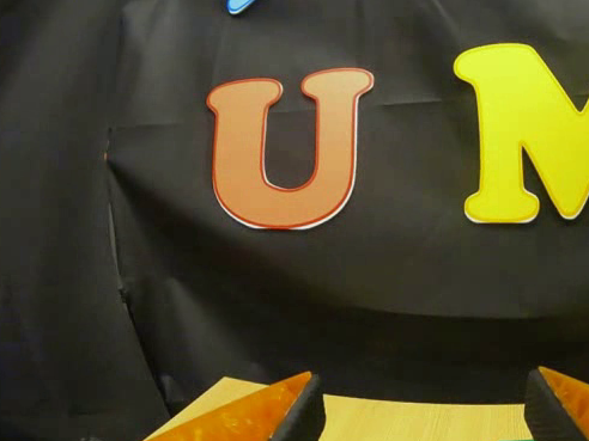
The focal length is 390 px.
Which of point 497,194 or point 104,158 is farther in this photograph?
point 104,158

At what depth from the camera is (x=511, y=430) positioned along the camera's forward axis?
37.2 centimetres

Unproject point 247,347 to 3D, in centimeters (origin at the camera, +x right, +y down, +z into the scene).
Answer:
(-10.0, 26.0, 66.8)

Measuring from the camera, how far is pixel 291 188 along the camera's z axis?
22.51 inches

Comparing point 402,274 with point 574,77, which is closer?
point 574,77

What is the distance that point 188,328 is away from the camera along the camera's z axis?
2.343 feet

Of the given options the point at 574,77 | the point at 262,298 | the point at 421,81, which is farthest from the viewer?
the point at 262,298

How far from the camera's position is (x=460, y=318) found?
464mm

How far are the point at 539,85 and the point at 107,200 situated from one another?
755 millimetres

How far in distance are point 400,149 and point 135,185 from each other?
48.6cm

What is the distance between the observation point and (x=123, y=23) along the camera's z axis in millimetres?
622

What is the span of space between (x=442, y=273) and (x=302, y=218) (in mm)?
221

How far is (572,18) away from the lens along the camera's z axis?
12.27 inches

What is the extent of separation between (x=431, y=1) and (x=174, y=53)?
18.05 inches

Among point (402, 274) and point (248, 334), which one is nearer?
point (402, 274)

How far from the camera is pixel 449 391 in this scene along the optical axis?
50.2 centimetres

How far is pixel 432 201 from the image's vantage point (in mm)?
464

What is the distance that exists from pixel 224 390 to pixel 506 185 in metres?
0.569

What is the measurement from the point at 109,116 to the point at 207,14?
28.0 cm

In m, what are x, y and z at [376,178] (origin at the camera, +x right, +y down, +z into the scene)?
(0.110, -0.064, 0.503)

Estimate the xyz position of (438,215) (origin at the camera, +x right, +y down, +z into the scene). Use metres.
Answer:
(0.184, -0.006, 0.462)

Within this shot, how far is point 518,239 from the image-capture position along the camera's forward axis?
41.0cm

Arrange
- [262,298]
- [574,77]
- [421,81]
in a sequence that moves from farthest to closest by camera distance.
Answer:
1. [262,298]
2. [421,81]
3. [574,77]
